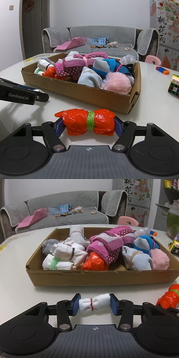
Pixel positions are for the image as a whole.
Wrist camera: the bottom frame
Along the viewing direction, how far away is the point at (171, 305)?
The distance between the lens and the point at (171, 305) is 109 mm.

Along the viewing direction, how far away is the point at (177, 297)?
The distance between the lens and the point at (177, 297) is 114 mm.

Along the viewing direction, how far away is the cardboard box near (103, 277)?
The distance between the lens and the cardboard box near (103, 277) is 163 mm.

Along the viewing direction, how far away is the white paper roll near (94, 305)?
The distance between the lens and the white paper roll near (94, 305) is 130 mm.

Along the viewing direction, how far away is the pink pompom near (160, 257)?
The distance between the lens and the pink pompom near (160, 257) is 185 mm.

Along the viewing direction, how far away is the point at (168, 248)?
The distance between the lens and the point at (168, 248) is 347 mm.

